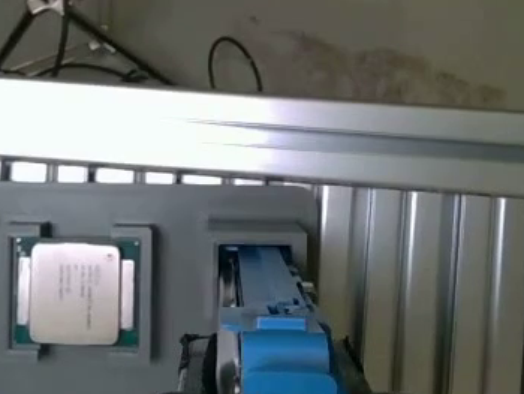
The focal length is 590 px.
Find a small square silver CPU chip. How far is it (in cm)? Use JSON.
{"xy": [75, 276], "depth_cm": 24.8}
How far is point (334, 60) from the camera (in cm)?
112.0
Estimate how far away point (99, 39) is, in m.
0.86
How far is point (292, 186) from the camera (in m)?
0.26
